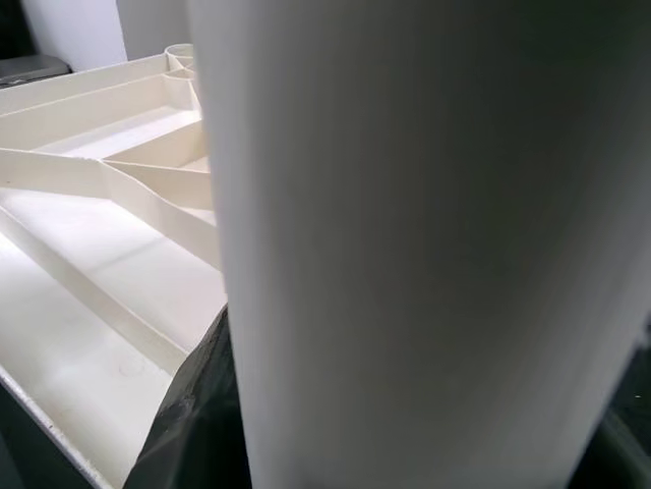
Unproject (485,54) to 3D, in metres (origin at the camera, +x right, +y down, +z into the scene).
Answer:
(0.015, -0.018, 0.040)

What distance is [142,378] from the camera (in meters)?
0.210

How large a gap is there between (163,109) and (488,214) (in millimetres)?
518

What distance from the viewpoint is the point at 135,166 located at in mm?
326

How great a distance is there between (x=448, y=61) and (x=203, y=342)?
0.060 metres

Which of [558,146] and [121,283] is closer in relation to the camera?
[558,146]

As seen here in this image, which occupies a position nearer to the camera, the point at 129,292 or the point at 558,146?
the point at 558,146

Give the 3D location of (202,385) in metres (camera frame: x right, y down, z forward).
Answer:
(-0.019, 0.022, 0.062)

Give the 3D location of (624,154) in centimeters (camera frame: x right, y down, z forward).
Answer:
(3.2, -0.9, 4.5)

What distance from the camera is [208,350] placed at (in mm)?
69

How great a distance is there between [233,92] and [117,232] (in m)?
0.288

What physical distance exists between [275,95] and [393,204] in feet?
0.059

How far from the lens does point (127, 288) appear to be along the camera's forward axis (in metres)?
0.256

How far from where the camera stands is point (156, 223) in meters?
0.308

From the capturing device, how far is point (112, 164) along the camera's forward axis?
0.326 m

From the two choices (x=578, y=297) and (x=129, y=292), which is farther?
(x=129, y=292)

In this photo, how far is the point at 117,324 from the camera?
234 mm

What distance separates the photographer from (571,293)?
5.0 centimetres

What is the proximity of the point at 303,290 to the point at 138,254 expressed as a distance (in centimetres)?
26.5

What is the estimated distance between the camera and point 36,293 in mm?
249
